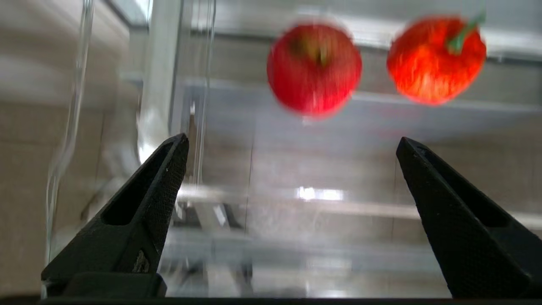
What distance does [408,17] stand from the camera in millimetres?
322

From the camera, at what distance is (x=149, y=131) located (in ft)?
0.726

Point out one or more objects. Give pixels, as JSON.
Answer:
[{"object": "blurred red apple", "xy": [314, 67]}]

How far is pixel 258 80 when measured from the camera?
1.130 ft

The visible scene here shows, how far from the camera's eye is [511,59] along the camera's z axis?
359mm

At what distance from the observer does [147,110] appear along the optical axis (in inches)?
8.74
